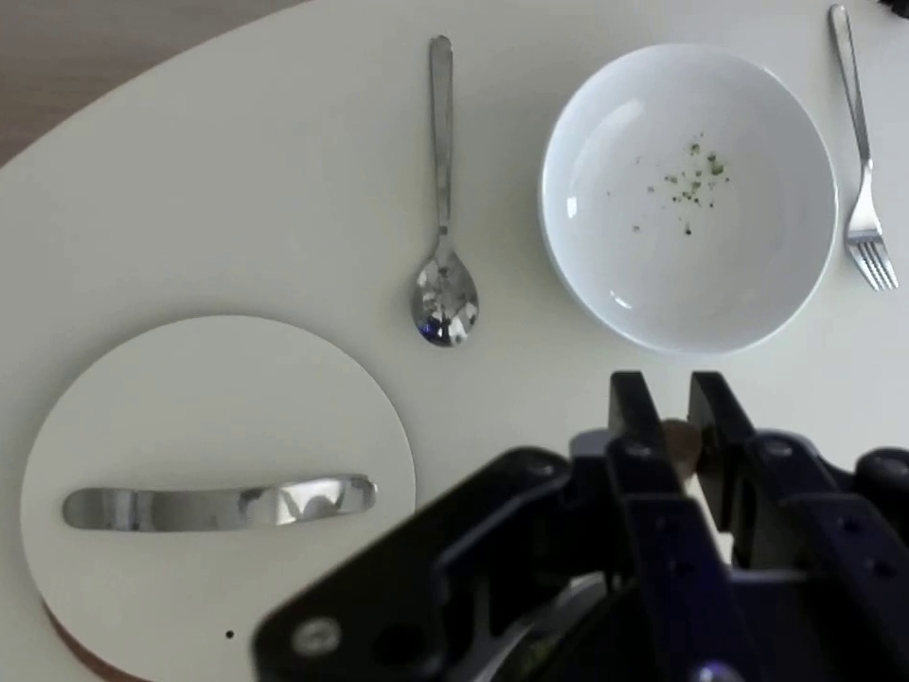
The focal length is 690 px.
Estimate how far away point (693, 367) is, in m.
0.454
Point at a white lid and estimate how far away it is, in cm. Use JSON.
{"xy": [212, 407], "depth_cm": 38.9}
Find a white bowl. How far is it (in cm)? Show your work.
Position in the image: (592, 257)
Edge pixels: (578, 90), (799, 310)
Span in pixels = sqrt((799 - 578)**2 + (310 - 90)**2) = 312 px
Physical span ~ 18.0 cm
Depth = focal length * physical span / span in pixels = 690 * 18.0 / 312 = 39.8 cm
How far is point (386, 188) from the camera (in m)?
0.415
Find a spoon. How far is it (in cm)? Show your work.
Position in the image: (444, 299)
Edge pixels: (445, 36), (445, 347)
Span in pixels = 347 - 36 = 311 px
Physical span ~ 18.8 cm
Depth = focal length * physical span / span in pixels = 690 * 18.8 / 311 = 41.7 cm
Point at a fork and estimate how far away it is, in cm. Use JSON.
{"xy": [864, 218], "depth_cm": 47.1}
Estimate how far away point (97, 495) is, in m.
0.367
